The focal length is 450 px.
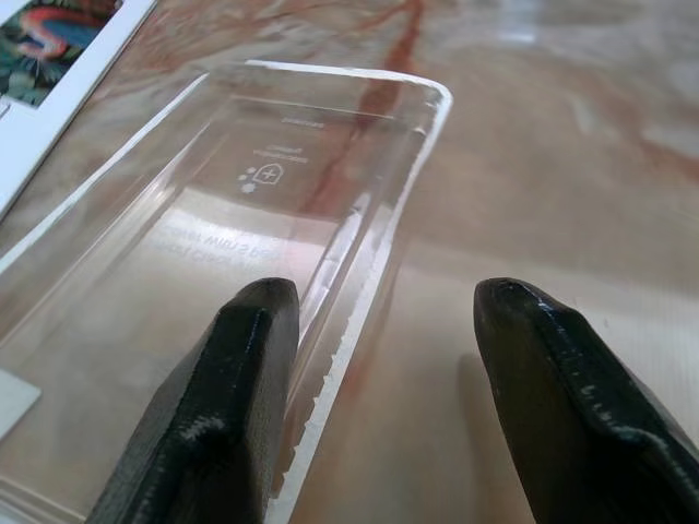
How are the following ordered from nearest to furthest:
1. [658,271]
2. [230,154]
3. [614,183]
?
[658,271], [614,183], [230,154]

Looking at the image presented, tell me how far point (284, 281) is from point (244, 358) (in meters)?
0.043

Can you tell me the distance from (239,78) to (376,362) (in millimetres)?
166

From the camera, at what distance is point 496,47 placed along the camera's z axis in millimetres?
213

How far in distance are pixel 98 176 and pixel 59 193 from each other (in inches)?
0.61

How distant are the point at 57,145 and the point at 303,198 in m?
0.125

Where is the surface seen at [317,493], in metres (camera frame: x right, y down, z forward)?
(-0.007, 0.051, 0.095)

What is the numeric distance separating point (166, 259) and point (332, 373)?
6.9 cm

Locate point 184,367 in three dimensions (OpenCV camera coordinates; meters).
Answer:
(-0.026, 0.017, 0.069)

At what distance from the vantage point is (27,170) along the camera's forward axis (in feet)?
0.588

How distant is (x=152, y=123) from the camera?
0.649ft

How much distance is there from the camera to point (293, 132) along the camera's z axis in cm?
18.1

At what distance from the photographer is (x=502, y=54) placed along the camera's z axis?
20.8cm

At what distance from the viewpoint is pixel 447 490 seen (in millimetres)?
94

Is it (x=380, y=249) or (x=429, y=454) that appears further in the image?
(x=380, y=249)

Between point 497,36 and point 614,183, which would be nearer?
point 614,183

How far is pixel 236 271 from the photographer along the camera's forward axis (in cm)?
13.6

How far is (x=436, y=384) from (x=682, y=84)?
16.9 centimetres

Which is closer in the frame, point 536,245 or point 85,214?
point 536,245

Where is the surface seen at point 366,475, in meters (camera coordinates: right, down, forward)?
(0.003, 0.048, 0.097)

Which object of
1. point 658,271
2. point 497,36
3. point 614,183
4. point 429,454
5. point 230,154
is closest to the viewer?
point 429,454

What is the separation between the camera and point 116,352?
0.122 metres

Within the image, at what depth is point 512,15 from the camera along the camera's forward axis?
233 mm
